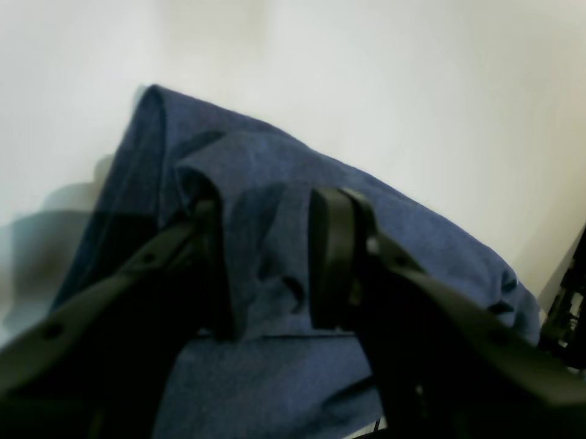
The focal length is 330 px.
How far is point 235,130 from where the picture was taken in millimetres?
127

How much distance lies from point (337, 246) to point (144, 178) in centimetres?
7.5

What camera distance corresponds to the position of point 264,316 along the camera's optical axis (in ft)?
0.475

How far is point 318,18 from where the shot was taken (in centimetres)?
15.3

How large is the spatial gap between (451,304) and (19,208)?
0.124 metres

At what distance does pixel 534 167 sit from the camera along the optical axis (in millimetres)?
387

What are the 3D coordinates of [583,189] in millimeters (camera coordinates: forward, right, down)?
(561, 486, -49)

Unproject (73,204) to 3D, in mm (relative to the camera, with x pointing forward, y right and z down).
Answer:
(109, -74, -5)

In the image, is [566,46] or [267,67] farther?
[566,46]

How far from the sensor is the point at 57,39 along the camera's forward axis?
0.317ft

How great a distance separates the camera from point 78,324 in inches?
2.35

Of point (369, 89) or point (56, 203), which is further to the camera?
point (369, 89)

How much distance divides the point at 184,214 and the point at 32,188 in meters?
0.047

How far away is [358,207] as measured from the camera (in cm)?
9.4

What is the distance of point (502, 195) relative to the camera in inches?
13.54

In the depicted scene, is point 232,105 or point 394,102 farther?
point 394,102

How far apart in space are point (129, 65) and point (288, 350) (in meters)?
0.138

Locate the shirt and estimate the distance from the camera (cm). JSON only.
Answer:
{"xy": [253, 159], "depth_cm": 12.5}
